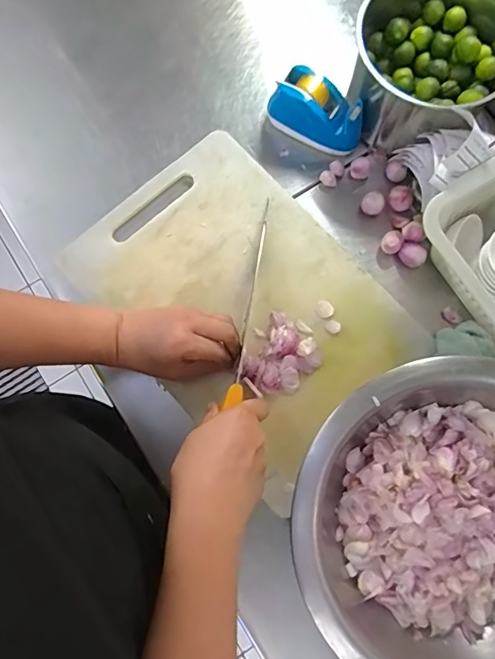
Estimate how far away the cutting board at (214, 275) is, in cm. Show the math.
Edges: (60, 257), (290, 515)
Physical span ≈ 39.6 cm
Span in pixels = √((290 − 60)² + (515 − 257)²) = 346 px
Focal length ≈ 480 px
Distance = focal length × physical span / span in pixels = 480 × 39.6 / 346 = 54.9 cm
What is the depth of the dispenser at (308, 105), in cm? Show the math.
Edges: (274, 89), (360, 141)
Physical span ≈ 11.9 cm
Span in pixels = √((360 − 274)² + (141 − 89)²) = 100 px
Distance = focal length × physical span / span in pixels = 480 × 11.9 / 100 = 57.1 cm
